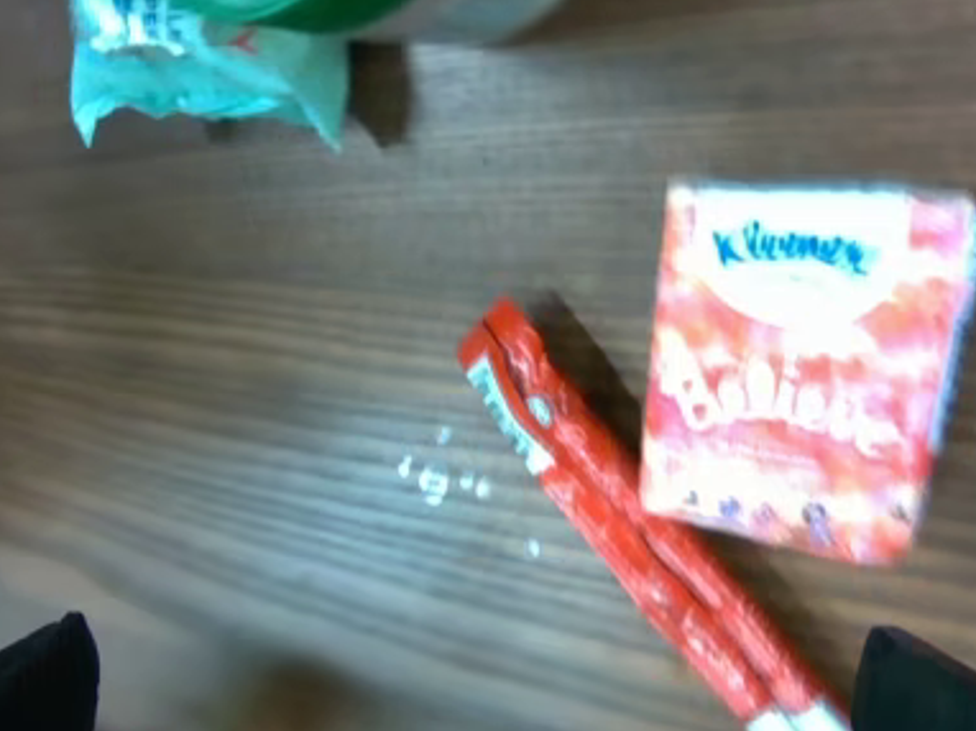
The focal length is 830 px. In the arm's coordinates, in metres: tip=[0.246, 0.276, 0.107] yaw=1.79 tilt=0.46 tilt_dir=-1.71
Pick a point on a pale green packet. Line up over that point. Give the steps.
Pale green packet: pixel (162, 65)
Where the gripper would land: (662, 415)
Offset right in the picture ~ -0.117 m
Offset up in the picture ~ 0.072 m
Picture right, in the arm's axes = (cos(yaw), sin(yaw)) = (cos(1.79), sin(1.79)) = (-0.217, 0.976)
Picture up, in the arm's axes = (-sin(yaw), cos(yaw)) = (-0.976, -0.217)
Move = offset right * picture right + offset up * picture up = -0.117 * (-0.217, 0.976) + 0.072 * (-0.976, -0.217) = (-0.045, -0.130) m
New position = tip + move = (0.246, 0.276) + (-0.045, -0.130) = (0.201, 0.146) m
Length of the move = sqrt((-0.045)**2 + (-0.130)**2) = 0.138 m
Lined up before the move (within 0.02 m)? 0.138 >= 0.02, so no
